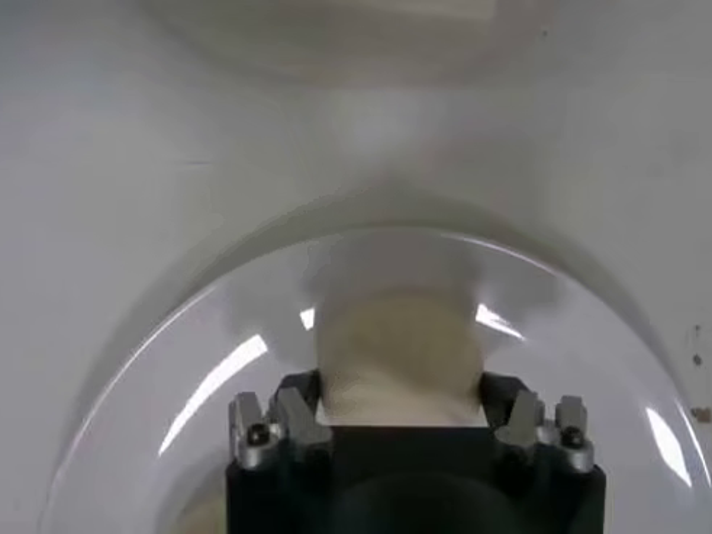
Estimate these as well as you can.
<question>Of the spot at pixel 474,148 and the plate at 184,378, which lies nearer to the camera? Use a full sentence.</question>
<answer>Of the spot at pixel 474,148 and the plate at 184,378, the shallower in depth is the plate at 184,378.</answer>
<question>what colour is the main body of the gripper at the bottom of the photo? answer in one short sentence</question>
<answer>the main body of the gripper is black.</answer>
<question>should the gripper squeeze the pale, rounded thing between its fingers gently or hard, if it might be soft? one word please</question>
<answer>gently</answer>
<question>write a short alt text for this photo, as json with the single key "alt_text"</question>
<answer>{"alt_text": "a gripper reaching over a shiny round dish with a pale, rounded object between its fingers"}</answer>
